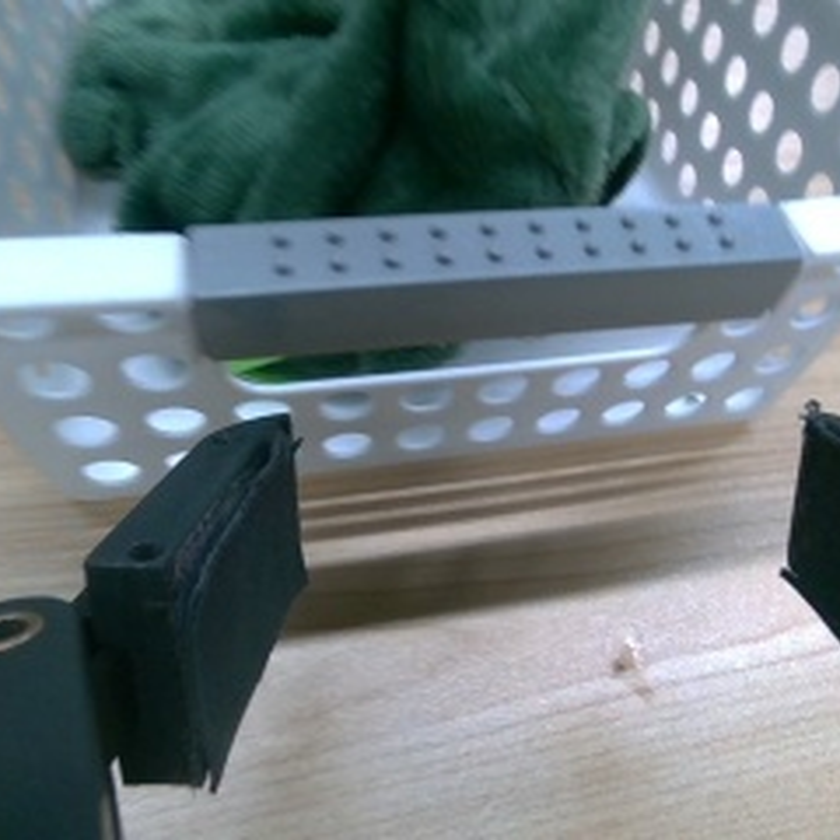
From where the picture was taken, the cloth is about 13.9 centimetres away.
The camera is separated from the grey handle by 9.4 centimetres.
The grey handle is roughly 1.6 centimetres across.
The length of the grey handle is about 7.9 centimetres.
